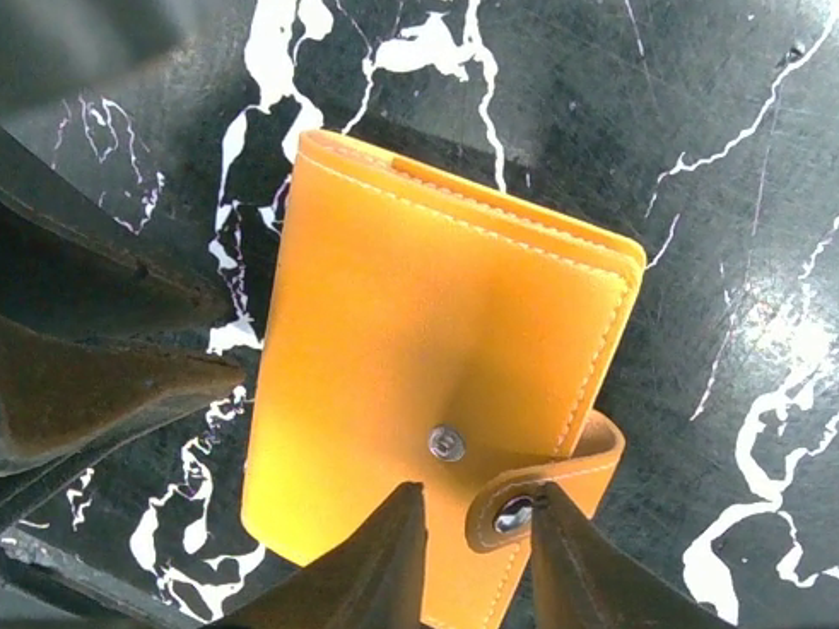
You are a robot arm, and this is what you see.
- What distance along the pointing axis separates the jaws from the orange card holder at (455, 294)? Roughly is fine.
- 0.03 metres
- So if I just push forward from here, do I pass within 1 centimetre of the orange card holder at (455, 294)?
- no
